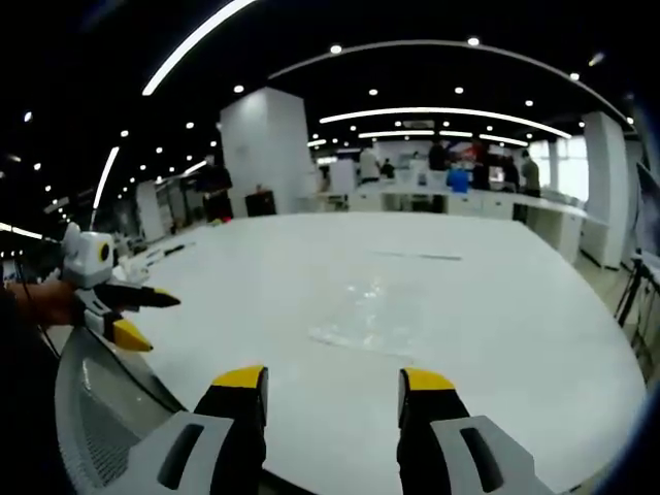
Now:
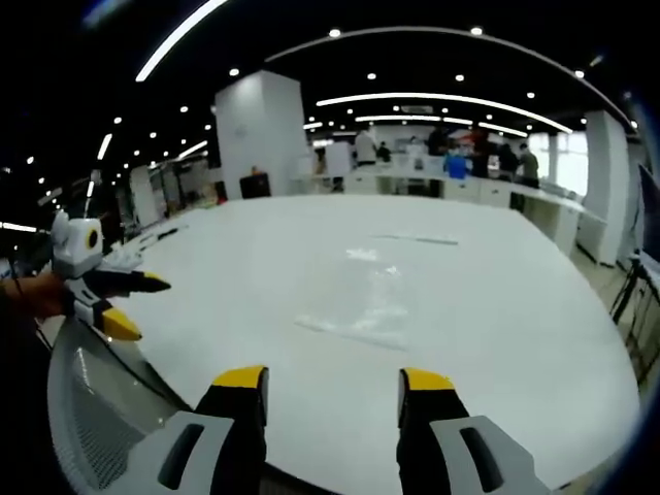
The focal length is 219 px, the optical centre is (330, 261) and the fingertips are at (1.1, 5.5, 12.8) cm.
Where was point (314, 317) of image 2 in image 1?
[321, 330]
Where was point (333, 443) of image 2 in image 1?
[335, 451]
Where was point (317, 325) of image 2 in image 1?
[322, 338]
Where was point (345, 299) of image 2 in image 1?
[351, 313]
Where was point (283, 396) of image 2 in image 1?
[287, 406]
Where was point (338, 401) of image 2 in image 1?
[342, 410]
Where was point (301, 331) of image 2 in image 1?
[308, 344]
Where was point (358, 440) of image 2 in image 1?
[360, 447]
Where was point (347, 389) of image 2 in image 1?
[351, 398]
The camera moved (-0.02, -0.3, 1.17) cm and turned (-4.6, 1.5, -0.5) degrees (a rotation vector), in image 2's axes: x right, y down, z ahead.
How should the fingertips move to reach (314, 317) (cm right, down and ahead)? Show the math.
In image 1: (321, 330)
Lens distortion: small
Without the rotation = (321, 330) rotated by (4.6, -1.5, 0.5) degrees = (315, 311)
Shift in y = 311 − 317 = -6 px, too small to triangulate
Depth ≈ 32.8 cm
Right of the camera = (x − centre x) × depth / focal length = (314 − 330) × 32.8 / 219 = -2.4 cm
Down from the camera = (y − centre y) × depth / focal length = (317 − 261) × 32.8 / 219 = 8.4 cm
From the fingertips = (right, down, depth) − fingertips = (-2.4, 8.4, 32.8) − (1.1, 5.5, 12.8) = (-3.5, 2.9, 20.0) cm
If I closed now, would that point be between the fingertips? no
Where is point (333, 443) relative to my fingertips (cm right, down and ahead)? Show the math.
In image 1: (335, 451)
Lens distortion: too large to triangulate
Depth ≈ 15.4 cm
Right of the camera ≈ 0.3 cm
Down from the camera ≈ 17.3 cm
From the fingertips = (right, down, depth) − fingertips = (0.3, 17.3, 15.4) − (1.1, 5.5, 12.8) = (-0.8, 11.8, 2.6) cm
If I closed now, would that point be between the fingertips? no
